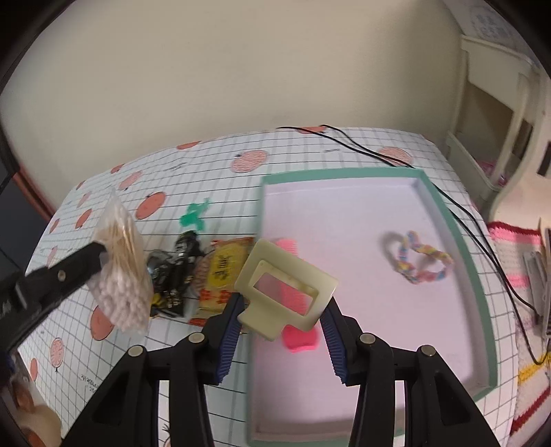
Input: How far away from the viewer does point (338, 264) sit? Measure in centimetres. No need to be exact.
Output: 22 cm
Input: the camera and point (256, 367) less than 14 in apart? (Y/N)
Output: Y
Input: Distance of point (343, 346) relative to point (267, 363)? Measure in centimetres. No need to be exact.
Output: 13 cm
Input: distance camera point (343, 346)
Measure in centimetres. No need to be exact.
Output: 7 cm
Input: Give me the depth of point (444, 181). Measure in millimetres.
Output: 269 mm
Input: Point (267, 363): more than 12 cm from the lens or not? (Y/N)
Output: Y
